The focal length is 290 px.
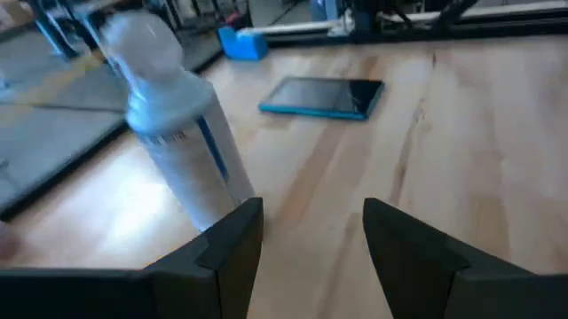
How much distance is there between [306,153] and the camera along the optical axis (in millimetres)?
392

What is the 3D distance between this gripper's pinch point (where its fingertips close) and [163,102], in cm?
13.9

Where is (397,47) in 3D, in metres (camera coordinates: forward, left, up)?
(0.592, -0.230, 0.237)

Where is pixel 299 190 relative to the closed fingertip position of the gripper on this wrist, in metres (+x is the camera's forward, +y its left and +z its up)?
(0.235, -0.006, -0.015)

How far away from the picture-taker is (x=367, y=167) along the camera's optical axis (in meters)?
0.350

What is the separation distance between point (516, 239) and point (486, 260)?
249 mm

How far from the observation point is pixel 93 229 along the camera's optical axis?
368 mm

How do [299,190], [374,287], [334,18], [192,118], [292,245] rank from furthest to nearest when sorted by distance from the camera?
1. [334,18]
2. [299,190]
3. [292,245]
4. [374,287]
5. [192,118]

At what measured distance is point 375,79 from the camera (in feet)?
1.670

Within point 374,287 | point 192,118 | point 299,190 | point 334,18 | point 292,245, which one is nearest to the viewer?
point 192,118

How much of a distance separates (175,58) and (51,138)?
10.482ft

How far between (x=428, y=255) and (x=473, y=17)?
26.68 inches

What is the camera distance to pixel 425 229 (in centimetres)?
7.8

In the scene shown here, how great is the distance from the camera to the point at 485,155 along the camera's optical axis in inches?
12.81

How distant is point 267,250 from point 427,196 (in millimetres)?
176

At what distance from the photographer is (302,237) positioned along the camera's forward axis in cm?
29.5

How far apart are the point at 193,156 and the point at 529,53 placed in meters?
0.566

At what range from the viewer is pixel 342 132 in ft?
1.352

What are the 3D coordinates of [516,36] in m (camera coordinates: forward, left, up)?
(0.521, -0.421, 0.229)

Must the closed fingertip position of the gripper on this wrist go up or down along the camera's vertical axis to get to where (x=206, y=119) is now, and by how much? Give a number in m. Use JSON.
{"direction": "up", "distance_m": 0.050}

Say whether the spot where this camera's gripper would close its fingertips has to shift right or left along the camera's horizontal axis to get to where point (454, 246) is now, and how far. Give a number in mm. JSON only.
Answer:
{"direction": "right", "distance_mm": 30}

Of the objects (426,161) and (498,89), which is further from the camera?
(498,89)

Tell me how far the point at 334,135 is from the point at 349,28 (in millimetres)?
365

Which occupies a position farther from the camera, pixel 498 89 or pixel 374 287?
pixel 498 89

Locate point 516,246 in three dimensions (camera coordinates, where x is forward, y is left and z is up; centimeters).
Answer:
(24.4, -19.8, -7.3)

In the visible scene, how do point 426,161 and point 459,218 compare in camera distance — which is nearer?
point 459,218

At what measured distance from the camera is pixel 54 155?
234.2 cm
